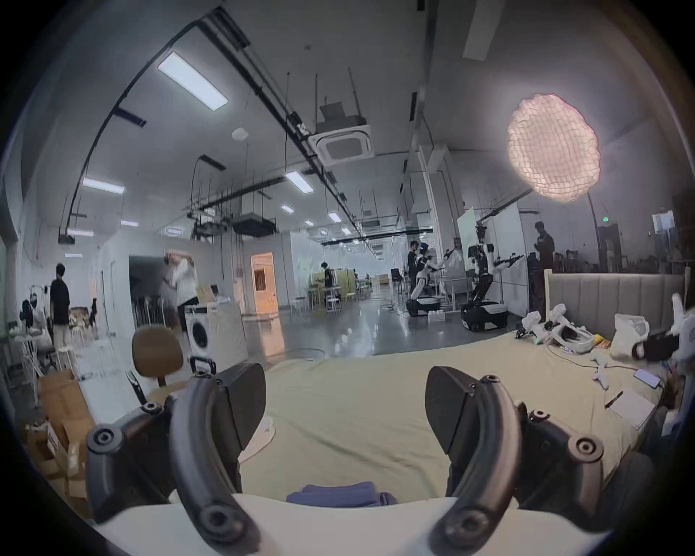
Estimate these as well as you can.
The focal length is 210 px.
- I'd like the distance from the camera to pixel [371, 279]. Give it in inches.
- 289.7 inches
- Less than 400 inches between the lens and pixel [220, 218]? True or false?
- True
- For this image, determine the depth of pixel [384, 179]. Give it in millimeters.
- 7711 millimeters
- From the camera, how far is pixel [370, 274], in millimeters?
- 7616 millimeters
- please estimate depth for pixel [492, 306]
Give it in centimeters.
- 248.4 centimeters
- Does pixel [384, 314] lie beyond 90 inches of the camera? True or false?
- True
